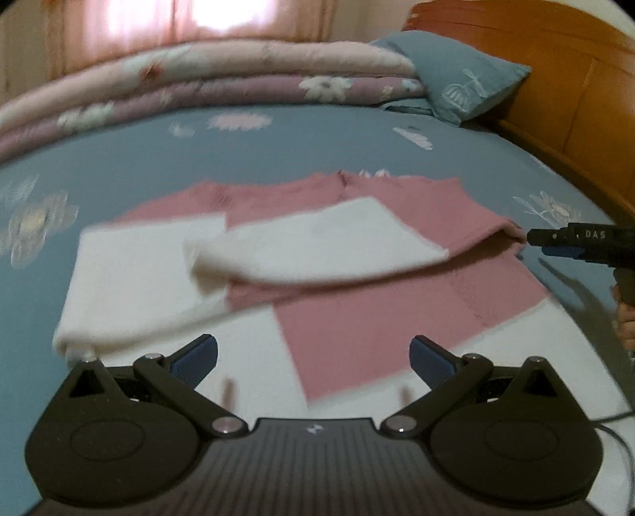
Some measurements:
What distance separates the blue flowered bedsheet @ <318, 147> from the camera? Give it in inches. 19.5 in
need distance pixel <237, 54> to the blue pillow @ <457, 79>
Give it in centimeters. 68.7 cm
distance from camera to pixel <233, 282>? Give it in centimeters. 22.8 cm
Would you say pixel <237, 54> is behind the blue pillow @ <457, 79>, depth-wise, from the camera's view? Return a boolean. False
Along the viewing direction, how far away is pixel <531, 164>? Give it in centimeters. 65.2 cm
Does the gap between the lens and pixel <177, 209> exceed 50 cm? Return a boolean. False
